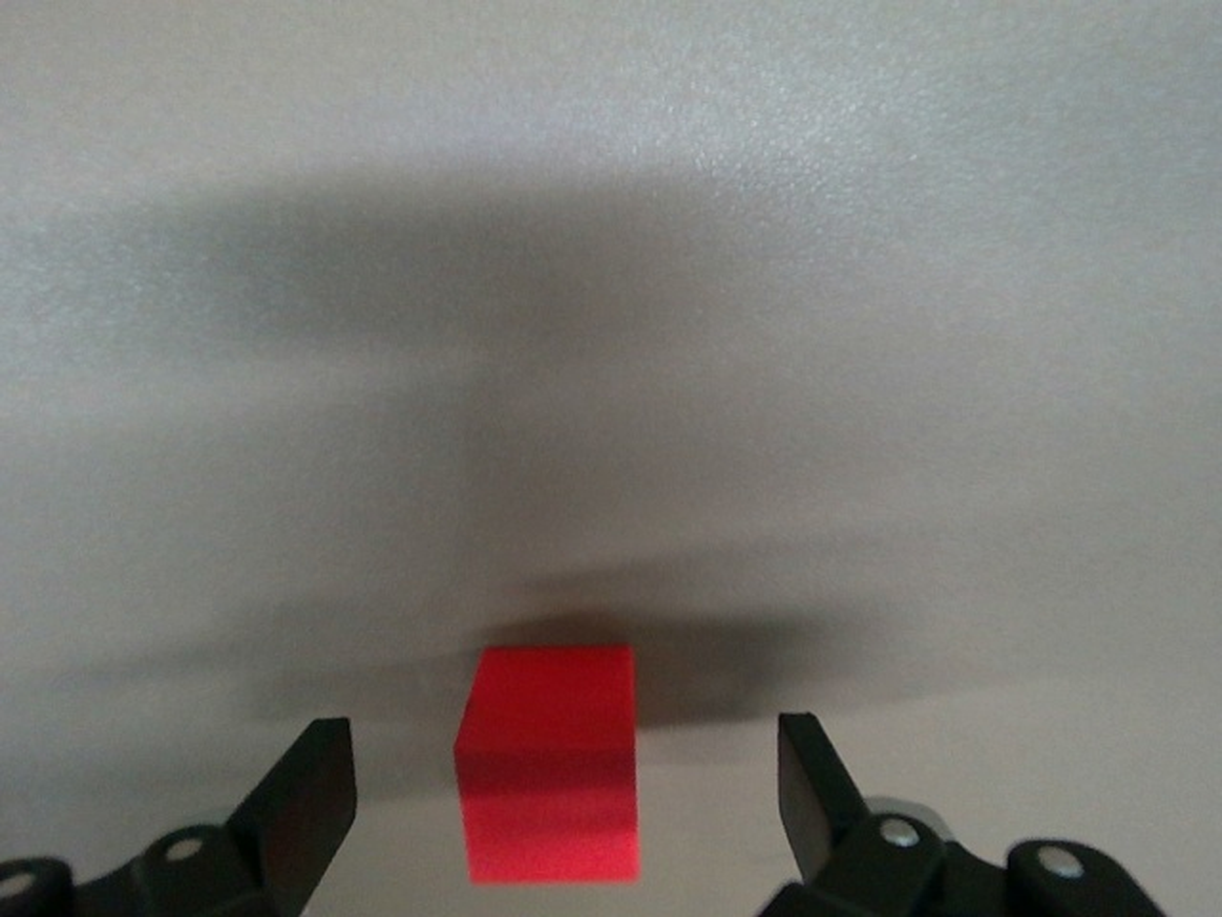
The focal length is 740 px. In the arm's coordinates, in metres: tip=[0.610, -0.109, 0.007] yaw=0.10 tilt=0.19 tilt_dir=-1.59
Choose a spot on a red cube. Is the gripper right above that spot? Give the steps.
Red cube: at (545, 749)
Where the gripper would land: (566, 730)
Gap right in the image ≈ -0.002 m
Gap up in the image ≈ 0.009 m (measured parallel to the ground, though from here the point appears below the landing spot)
Image right, in the arm's axes = (cos(yaw), sin(yaw)) = (cos(0.10), sin(0.10)) = (0.995, 0.100)
Image up, in the arm's axes = (-sin(yaw), cos(yaw)) = (-0.100, 0.995)
Move = gap right × image right + gap up × image up = -0.002 × (0.995, 0.100) + 0.009 × (-0.100, 0.995) = (-0.003, 0.009) m
New position = tip + move = (0.610, -0.109) + (-0.003, 0.009) = (0.607, -0.100) m
Length of the move = √((-0.003)² + 0.009²) = 0.009 m
Lined up (within 0.02 m)? 0.009 < 0.02, so yes
